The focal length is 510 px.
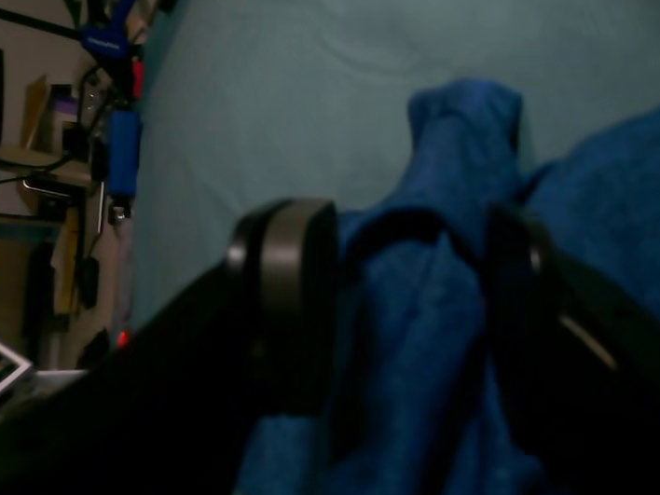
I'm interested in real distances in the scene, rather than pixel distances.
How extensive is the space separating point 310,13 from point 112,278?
67.2 cm

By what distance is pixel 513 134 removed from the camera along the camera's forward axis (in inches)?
6.13

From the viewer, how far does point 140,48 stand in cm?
82.2

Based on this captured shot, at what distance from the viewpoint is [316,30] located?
0.289 meters

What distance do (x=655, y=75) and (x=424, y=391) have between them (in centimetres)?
9.8

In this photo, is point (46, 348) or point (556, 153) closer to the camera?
point (556, 153)

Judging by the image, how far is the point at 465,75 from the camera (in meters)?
0.180

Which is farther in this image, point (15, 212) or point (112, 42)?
point (15, 212)

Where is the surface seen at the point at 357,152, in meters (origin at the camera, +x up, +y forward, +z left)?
(0.044, 0.240, -0.014)

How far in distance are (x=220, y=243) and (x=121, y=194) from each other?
0.430 metres

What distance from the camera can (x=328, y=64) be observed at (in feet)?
0.899

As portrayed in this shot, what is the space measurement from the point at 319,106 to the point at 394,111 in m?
0.073

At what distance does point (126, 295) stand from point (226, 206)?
398 millimetres

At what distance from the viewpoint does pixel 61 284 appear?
144.1 cm

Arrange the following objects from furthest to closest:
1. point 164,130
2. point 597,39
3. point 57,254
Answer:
point 57,254 > point 164,130 > point 597,39

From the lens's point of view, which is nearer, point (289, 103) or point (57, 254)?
point (289, 103)

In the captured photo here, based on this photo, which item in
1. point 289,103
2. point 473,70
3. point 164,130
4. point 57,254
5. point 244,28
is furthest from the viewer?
point 57,254

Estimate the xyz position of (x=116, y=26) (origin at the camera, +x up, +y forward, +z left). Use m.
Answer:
(0.325, 0.812, 0.307)

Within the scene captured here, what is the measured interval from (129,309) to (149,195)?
0.161 meters

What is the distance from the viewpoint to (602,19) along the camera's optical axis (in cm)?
13.4

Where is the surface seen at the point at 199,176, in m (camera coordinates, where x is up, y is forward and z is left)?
(0.062, 0.470, 0.110)

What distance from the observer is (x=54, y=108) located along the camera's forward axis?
1584 mm

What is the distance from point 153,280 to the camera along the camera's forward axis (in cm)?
59.2
